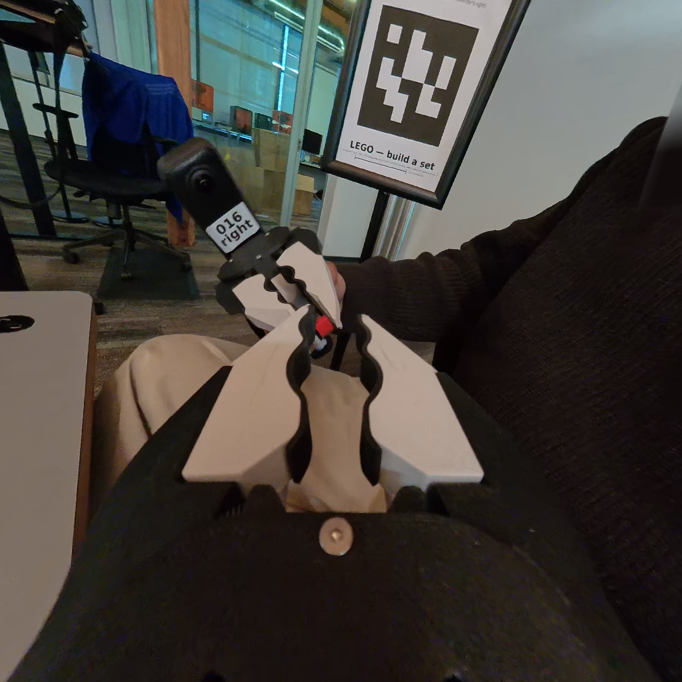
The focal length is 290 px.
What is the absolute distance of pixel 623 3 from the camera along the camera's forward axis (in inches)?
51.43

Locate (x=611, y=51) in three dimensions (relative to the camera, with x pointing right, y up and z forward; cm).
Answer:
(128.0, 137.3, 135.6)

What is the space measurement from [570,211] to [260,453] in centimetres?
35.1

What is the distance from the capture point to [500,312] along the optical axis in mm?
288

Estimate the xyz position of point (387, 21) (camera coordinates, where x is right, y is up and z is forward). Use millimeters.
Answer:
(72, 493, 441)

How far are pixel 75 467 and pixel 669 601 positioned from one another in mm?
362

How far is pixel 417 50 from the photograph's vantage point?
1.478ft

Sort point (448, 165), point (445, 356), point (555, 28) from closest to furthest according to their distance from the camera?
1. point (445, 356)
2. point (448, 165)
3. point (555, 28)

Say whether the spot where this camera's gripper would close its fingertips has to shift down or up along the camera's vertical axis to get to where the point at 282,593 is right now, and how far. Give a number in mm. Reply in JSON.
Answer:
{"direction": "down", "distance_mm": 53}

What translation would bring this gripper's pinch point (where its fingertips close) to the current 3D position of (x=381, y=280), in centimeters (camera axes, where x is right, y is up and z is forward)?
(4.9, 5.9, 19.4)

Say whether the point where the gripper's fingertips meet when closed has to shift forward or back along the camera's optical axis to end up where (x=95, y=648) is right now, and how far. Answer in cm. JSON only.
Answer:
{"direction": "back", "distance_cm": 11.4}

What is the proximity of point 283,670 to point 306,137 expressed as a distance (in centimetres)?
557.2

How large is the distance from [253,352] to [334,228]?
2.99 meters

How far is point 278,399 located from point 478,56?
2.046ft

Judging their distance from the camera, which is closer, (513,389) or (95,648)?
(95,648)

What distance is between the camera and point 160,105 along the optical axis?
1708 millimetres

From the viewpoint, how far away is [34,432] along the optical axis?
0.691 feet

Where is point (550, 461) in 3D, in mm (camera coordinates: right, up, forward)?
(150, -86, 205)

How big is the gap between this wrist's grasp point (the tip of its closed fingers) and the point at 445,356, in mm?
267

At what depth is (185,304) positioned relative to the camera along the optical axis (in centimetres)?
168.9

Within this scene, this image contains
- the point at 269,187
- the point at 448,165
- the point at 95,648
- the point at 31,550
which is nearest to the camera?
the point at 95,648

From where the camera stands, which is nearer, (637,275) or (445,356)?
(637,275)

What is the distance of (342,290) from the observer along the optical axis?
0.30m

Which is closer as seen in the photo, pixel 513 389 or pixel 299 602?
pixel 299 602

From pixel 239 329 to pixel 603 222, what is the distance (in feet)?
5.26

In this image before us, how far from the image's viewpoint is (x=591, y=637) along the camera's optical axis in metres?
0.04

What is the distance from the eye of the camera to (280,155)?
3.96m
